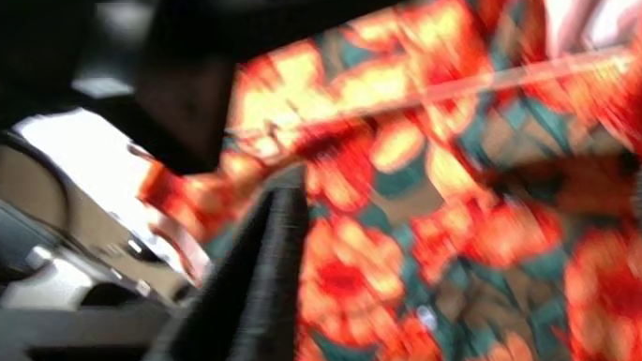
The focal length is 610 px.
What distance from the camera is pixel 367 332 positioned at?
1.508ft

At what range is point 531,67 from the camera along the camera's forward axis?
15.63 inches

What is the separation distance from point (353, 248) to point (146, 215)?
200 millimetres

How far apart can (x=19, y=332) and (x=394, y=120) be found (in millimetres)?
261

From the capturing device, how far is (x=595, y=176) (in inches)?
14.83

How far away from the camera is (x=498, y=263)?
1.350ft

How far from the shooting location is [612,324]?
37.6 cm

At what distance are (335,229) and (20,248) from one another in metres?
0.271

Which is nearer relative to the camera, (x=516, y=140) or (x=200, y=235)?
(x=516, y=140)

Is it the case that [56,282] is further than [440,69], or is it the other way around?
[56,282]

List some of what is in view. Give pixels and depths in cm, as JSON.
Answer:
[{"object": "shirt", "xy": [473, 290], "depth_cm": 41.9}]

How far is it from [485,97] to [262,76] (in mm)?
178

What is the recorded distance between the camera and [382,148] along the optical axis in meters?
0.447

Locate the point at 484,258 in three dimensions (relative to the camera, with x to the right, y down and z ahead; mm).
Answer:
(115, 55, 415)

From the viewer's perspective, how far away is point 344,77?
0.455 metres

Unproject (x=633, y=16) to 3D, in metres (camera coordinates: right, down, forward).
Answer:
(0.197, -0.105, 0.361)

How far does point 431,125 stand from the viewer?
1.412 ft
